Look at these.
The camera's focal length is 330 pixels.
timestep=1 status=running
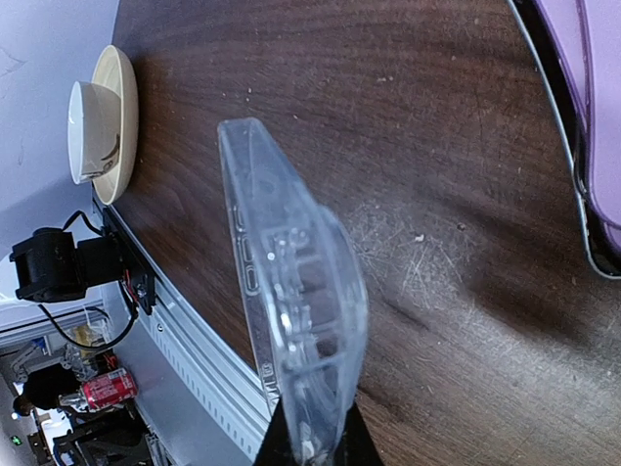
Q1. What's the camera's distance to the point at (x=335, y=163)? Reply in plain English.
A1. Depth: 15.5 cm.

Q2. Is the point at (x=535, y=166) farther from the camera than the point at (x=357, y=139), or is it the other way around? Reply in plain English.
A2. It's the point at (x=357, y=139).

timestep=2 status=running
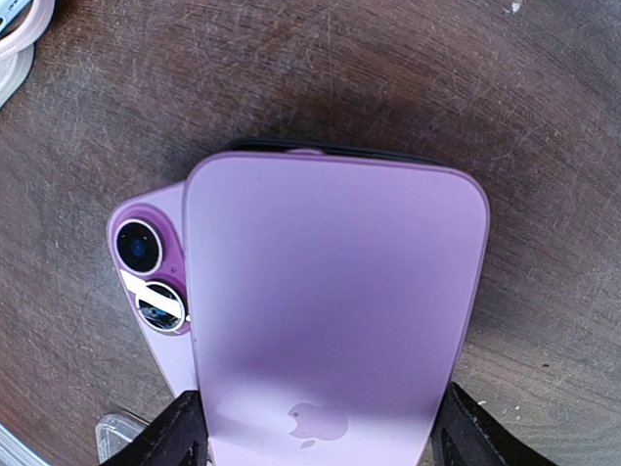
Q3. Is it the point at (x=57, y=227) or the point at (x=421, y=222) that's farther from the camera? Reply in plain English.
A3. the point at (x=57, y=227)

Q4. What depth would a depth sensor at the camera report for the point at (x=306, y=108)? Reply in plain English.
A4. I'd estimate 9.3 cm.

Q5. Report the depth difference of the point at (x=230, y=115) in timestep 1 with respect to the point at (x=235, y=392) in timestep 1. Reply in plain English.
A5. Something like -6.5 cm.

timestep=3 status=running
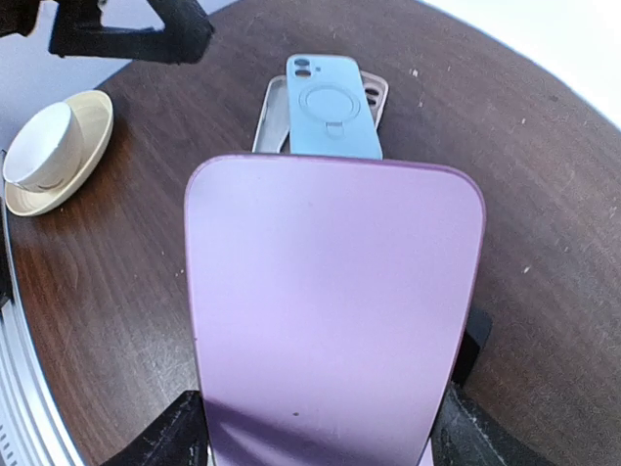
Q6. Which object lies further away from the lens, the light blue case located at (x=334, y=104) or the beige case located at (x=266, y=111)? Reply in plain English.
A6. The beige case sits farther back.

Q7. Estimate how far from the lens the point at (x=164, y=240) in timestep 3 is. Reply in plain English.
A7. Its depth is about 28.6 cm.

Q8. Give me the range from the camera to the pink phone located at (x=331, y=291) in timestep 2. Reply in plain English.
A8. 7.5 cm, roughly.

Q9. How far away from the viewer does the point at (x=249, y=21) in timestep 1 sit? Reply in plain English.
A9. Somewhere near 17.7 cm.

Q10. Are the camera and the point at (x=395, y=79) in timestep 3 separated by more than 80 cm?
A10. no

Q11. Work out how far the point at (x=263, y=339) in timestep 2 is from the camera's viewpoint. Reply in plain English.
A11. It's about 7.9 cm away.

